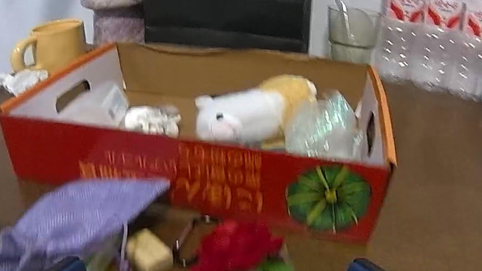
> How far should the jaws open to grab the plush toy, in mm?
I'd estimate 51 millimetres.
> Guess the length of the plush toy. (in mm)
About 118 millimetres, I think.
> Please identify which of the plush toy and the red box is nearest the camera.
That's the red box.
